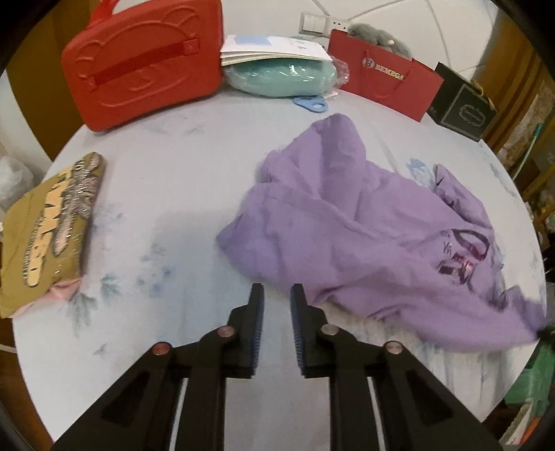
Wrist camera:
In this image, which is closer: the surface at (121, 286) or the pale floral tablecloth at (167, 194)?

surface at (121, 286)

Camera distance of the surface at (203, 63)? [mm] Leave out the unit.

257

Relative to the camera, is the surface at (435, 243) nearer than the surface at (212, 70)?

Yes

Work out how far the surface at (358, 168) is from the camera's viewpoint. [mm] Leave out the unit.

236

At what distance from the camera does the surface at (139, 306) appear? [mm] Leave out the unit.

177

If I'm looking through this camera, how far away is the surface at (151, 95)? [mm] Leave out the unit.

269

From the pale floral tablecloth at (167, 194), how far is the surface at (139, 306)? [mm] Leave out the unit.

137

